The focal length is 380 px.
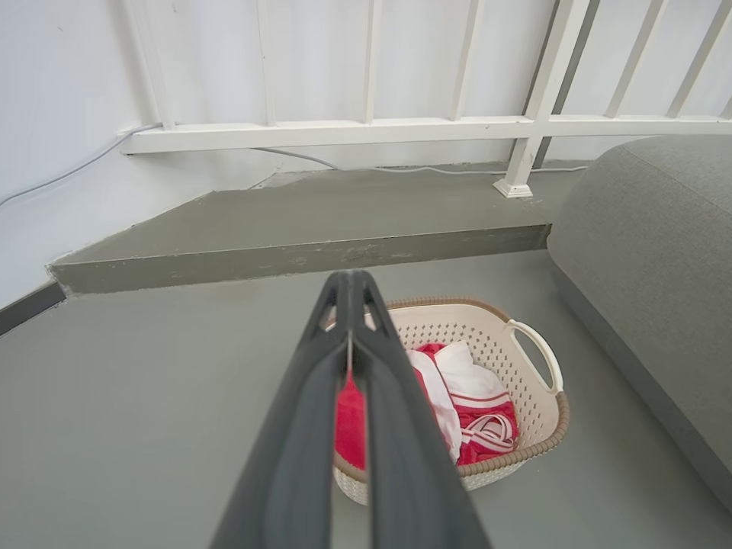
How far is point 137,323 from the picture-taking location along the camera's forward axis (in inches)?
24.80

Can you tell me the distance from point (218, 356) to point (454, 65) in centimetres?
87.6

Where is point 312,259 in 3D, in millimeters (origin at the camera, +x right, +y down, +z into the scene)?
(-109, -31, 742)

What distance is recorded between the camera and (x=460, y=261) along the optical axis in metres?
0.824

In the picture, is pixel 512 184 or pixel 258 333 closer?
pixel 258 333

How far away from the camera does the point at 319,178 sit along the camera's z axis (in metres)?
0.933

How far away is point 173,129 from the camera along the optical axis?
0.648 metres

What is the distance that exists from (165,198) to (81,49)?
1.015 ft

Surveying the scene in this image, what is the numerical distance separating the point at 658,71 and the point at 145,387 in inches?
50.91

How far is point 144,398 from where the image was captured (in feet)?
1.736

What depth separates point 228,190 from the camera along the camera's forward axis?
864mm

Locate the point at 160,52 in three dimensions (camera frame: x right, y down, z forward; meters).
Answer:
(-0.355, -0.385, 0.593)

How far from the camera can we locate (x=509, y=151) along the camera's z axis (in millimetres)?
1061

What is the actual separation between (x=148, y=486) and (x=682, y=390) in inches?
26.28

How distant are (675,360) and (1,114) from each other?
0.954 metres

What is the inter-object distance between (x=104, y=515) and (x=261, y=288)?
0.417 metres

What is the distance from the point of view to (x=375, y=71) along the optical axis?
0.678 metres

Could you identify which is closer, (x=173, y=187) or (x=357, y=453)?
(x=357, y=453)

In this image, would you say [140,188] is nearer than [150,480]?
No

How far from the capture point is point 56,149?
0.538m

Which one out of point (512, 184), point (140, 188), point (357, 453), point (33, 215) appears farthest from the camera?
point (512, 184)

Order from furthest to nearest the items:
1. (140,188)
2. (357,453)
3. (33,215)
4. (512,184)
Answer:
(512,184)
(140,188)
(33,215)
(357,453)

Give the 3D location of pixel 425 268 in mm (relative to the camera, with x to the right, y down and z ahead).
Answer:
(124, -13, 797)
